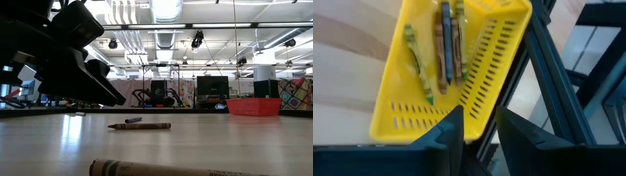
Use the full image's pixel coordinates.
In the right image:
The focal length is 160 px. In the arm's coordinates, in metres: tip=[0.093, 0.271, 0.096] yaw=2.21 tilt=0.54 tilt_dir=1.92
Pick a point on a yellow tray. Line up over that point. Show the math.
Yellow tray: pixel (494, 73)
Where the gripper would land: (434, 67)
Offset right in the picture ≈ 0.058 m
Offset up in the picture ≈ -0.006 m
Picture right, in the arm's axes = (cos(yaw), sin(yaw)) = (cos(2.21), sin(2.21)) = (-0.597, 0.803)
Picture up, in the arm's axes = (-sin(yaw), cos(yaw)) = (-0.803, -0.597)
Move = offset right × picture right + offset up × picture up = 0.058 × (-0.597, 0.803) + (-0.006) × (-0.803, -0.597) = (-0.030, 0.050) m
New position = tip + move = (0.093, 0.271) + (-0.030, 0.050) = (0.063, 0.321) m
Length of the move = √((-0.030)² + 0.050²) = 0.058 m
Already lined up (within 0.02 m)? 0.058 ≥ 0.02, so no
